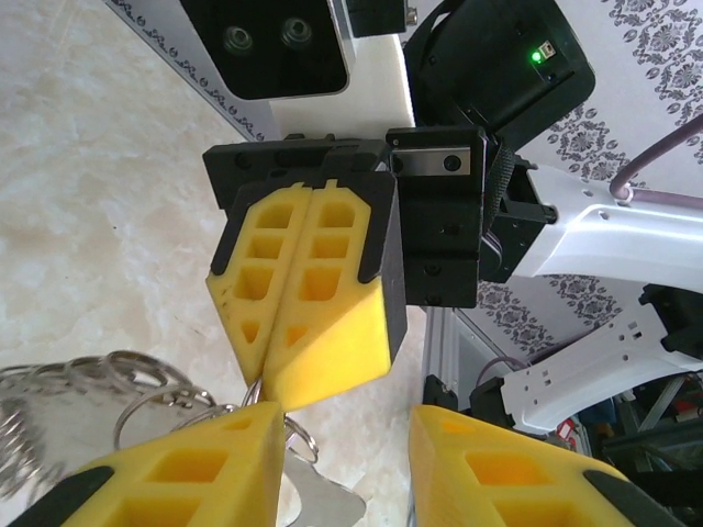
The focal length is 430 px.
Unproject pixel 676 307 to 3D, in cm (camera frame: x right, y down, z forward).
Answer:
(28.1, 3.5, 36.2)

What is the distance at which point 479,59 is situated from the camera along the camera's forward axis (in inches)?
7.34

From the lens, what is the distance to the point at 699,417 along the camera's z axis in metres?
3.27

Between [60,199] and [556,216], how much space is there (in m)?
0.40

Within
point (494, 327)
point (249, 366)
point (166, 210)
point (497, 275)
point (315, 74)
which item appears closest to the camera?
point (249, 366)

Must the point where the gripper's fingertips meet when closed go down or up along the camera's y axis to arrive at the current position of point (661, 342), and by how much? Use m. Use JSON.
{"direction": "down", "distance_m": 0.030}

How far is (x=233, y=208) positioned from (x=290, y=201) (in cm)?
1.9

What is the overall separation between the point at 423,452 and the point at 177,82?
626 millimetres

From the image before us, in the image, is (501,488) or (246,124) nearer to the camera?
(501,488)

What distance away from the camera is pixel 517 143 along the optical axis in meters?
0.22

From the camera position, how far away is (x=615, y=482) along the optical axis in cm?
6.2

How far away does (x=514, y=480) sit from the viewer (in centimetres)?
7.1

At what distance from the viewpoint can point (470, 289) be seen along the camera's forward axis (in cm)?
16.9

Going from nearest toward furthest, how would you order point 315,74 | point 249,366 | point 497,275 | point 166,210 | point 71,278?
point 249,366
point 315,74
point 497,275
point 71,278
point 166,210

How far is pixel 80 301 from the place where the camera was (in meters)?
0.36

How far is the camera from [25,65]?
42.8 centimetres

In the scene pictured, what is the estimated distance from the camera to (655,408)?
3.17 m

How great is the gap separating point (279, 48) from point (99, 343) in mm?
317

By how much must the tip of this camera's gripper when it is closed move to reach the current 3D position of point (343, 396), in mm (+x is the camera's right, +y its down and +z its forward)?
(-2, 121, 423)

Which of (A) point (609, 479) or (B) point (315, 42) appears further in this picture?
(B) point (315, 42)

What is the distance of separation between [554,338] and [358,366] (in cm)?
85.5

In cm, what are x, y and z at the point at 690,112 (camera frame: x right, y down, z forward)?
(46.2, -20.6, 57.1)

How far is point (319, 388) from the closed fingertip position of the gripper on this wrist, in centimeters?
1.9

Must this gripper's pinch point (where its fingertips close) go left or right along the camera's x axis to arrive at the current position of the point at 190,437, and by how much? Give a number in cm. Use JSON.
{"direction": "left", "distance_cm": 2.7}

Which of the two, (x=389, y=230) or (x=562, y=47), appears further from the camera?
(x=562, y=47)

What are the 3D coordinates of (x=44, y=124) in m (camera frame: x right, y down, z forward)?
(-0.288, -0.137, 0.411)

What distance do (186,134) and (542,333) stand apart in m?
0.73
